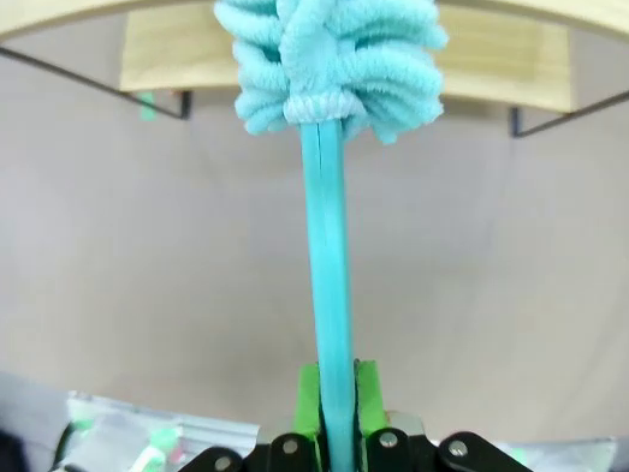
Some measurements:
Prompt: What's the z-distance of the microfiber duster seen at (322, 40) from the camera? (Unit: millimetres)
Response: About 112 millimetres.

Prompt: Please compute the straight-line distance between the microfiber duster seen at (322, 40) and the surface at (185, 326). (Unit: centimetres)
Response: That's roughly 48.7 centimetres.

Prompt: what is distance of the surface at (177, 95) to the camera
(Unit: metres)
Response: Approximately 0.511 metres.

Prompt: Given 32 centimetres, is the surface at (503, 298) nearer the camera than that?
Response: no

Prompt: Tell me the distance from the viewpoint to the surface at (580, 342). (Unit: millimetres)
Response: Around 486 millimetres.

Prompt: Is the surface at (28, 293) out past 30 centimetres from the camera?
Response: yes

